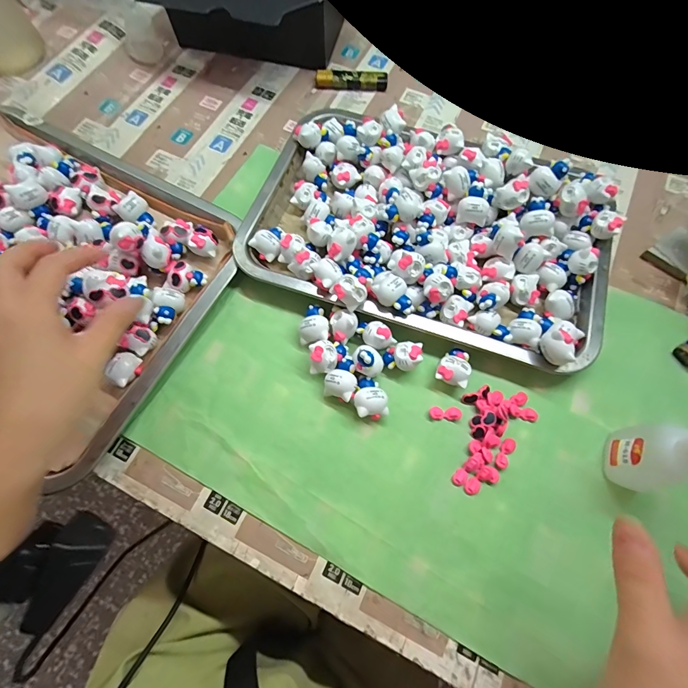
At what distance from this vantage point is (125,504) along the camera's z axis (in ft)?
3.198

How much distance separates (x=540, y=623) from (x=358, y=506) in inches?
5.42

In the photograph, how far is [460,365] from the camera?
0.286 meters

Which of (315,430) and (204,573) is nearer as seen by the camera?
(315,430)

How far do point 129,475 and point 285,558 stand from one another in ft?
0.426

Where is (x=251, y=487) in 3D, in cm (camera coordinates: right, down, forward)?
(-6.7, 10.4, 27.1)

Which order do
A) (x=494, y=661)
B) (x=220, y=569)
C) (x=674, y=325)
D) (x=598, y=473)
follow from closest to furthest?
(x=494, y=661)
(x=598, y=473)
(x=674, y=325)
(x=220, y=569)

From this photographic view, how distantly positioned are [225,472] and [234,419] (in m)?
0.039

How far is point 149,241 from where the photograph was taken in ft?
1.010

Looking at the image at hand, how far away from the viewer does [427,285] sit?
0.952 feet

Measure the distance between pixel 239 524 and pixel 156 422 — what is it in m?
0.101

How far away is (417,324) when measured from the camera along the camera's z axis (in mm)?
305

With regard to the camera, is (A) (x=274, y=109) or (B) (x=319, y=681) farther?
(A) (x=274, y=109)

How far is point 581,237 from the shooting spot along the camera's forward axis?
0.325 metres

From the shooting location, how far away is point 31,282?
21.8 cm

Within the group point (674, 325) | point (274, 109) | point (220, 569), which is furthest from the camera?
point (274, 109)

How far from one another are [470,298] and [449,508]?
16.4 centimetres

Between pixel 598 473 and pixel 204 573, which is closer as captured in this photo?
pixel 598 473

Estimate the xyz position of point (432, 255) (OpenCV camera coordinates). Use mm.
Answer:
(73, -73, 310)

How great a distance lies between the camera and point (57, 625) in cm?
88.0

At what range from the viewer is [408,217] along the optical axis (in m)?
0.319

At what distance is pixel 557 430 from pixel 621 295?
0.142 metres

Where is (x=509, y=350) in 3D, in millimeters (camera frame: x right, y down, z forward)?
(131, 5, 295)
